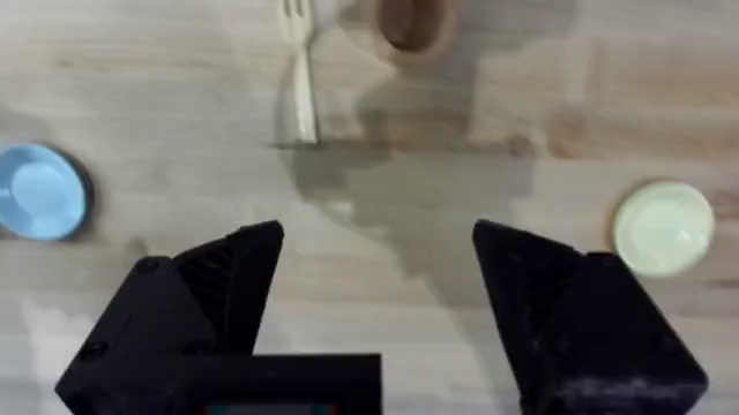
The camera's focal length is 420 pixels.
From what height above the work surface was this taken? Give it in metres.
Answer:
0.338 metres
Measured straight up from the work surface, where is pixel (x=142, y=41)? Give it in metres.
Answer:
0.000 metres
